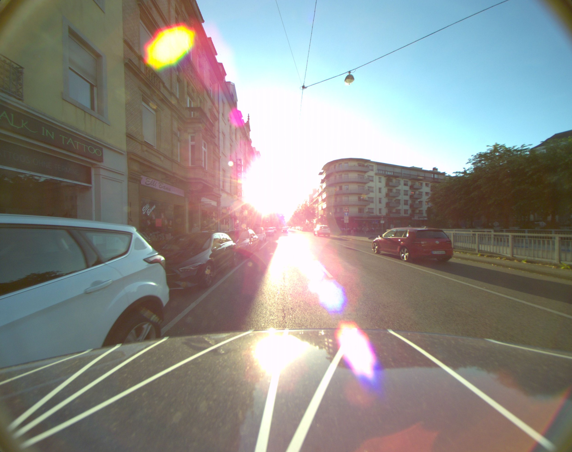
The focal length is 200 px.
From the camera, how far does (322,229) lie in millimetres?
29377

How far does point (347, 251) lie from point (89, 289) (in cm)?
1267

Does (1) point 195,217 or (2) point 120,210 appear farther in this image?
(1) point 195,217

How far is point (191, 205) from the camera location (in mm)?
14319

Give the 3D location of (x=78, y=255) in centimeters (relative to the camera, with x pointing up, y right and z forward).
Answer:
(-24, -183, 176)

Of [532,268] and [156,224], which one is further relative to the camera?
[156,224]

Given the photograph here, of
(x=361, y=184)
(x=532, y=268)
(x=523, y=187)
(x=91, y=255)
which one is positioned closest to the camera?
(x=91, y=255)

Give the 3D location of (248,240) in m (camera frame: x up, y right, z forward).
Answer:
(-0.66, -2.10, 10.80)

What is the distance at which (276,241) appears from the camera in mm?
21605

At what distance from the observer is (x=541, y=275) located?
6.24m

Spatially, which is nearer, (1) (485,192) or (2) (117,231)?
(2) (117,231)

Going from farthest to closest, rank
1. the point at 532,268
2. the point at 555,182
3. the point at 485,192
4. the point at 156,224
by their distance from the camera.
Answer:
the point at 485,192 → the point at 555,182 → the point at 156,224 → the point at 532,268

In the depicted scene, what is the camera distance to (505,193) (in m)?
17.5

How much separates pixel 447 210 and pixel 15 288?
2844 centimetres

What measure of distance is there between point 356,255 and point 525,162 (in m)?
17.8

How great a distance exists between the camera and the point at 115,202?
25.3ft

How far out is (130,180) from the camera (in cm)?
830

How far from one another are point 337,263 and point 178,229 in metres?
9.92

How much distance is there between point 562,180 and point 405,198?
153ft

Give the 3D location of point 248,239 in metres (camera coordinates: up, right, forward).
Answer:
(-0.60, -2.14, 11.08)

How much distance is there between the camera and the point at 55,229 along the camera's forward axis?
7686 mm

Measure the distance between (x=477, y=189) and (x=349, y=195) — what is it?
101 feet

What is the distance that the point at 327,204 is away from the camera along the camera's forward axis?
175 ft
